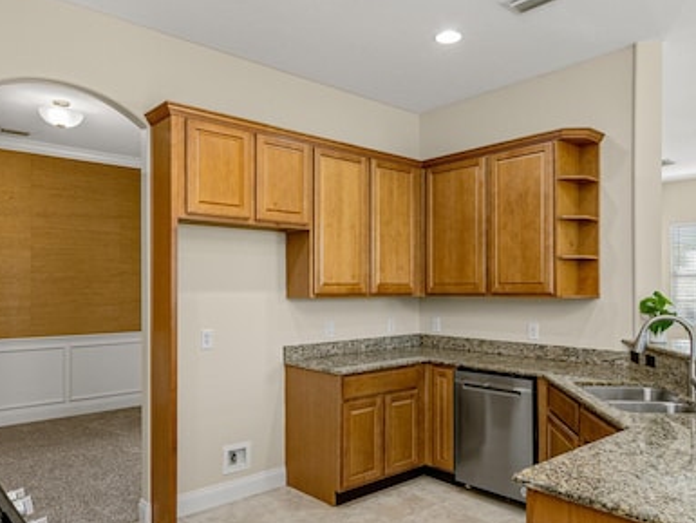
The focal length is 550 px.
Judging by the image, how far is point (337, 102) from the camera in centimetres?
441

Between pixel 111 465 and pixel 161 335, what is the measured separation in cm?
187

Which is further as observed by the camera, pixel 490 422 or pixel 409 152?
pixel 409 152

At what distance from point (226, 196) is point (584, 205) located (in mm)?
2409

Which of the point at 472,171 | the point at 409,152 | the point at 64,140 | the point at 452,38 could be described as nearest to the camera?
the point at 452,38

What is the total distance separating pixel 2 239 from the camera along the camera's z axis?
570 cm

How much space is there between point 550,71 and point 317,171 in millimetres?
1836

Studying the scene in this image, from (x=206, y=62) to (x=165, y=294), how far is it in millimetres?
1572

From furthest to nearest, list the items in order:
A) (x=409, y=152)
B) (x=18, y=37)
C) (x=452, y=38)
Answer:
(x=409, y=152) > (x=452, y=38) > (x=18, y=37)

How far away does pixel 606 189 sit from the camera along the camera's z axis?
12.0 ft

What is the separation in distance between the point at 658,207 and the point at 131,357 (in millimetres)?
5712

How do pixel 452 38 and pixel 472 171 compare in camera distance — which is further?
pixel 472 171

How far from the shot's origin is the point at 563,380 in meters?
3.02

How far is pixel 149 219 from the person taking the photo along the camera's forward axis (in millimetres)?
3385

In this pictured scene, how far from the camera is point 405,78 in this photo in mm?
4162

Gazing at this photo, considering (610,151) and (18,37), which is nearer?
(18,37)

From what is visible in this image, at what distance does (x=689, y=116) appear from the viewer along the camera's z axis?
16.8 feet

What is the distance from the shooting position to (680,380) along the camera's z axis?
9.09ft

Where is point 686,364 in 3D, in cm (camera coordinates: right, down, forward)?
(172, 53, 271)

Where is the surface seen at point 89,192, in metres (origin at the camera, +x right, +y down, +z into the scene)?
(-2.91, -0.76, 6.30)

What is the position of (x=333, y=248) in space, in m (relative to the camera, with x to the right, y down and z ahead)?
(-0.10, -0.08, 3.93)

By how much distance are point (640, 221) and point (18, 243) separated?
578 cm

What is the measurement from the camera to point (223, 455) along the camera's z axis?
3593mm
